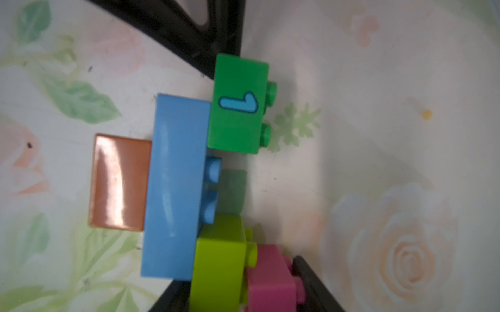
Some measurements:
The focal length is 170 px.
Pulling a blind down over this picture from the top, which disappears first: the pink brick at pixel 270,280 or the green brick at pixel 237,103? The green brick.
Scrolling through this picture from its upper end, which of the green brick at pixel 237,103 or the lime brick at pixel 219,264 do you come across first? The green brick.
